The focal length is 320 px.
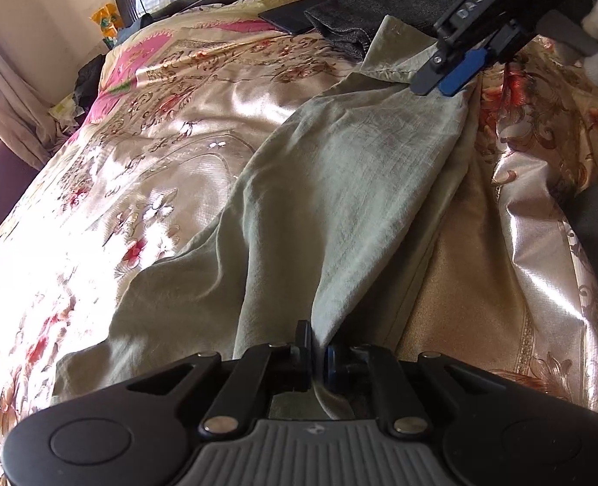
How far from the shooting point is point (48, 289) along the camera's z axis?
332 millimetres

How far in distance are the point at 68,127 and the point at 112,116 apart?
4.300ft

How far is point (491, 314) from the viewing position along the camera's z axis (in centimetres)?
14.0

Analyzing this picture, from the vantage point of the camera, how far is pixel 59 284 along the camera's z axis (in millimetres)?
325

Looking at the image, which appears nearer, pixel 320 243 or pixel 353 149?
pixel 320 243

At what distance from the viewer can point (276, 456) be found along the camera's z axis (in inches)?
1.96

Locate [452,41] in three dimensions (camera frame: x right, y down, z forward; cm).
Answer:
(10.0, -13.7, 16.7)

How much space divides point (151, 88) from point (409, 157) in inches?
27.66

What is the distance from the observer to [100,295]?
10.81 inches

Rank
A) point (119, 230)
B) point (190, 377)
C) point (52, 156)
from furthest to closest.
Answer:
point (52, 156)
point (119, 230)
point (190, 377)

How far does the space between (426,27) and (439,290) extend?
34.7 centimetres

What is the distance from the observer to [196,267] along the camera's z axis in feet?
0.60

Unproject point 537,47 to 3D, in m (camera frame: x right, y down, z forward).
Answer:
(0.252, -0.216, 0.227)

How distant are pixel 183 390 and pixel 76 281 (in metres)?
0.33

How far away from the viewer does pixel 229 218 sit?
0.20 m

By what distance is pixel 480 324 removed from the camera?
13.9cm

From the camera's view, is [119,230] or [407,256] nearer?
[407,256]

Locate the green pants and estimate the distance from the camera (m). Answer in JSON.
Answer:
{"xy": [347, 196], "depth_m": 0.190}
